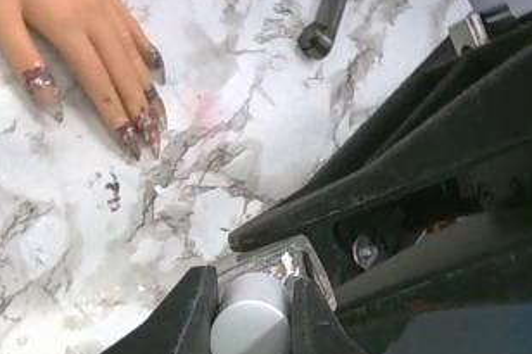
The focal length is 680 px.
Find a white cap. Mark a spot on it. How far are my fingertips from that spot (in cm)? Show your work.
Where the fingertips would meet: at (250, 294), depth ≈ 14.9 cm
White cap: at (249, 337), depth ≈ 10.3 cm
Ahead = object depth - fingertip depth = 10.3 - 14.9 = -4.6 cm
Right of the fingertips ≈ 0.2 cm
Down from the fingertips ≈ 0.1 cm
Straight-line distance = √(ahead² + right² + down²) = √((-4.6)² + 0.2² + 0.1²) = 4.6 cm
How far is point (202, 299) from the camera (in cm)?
12.0
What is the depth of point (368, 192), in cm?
15.4
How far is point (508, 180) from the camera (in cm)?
18.6
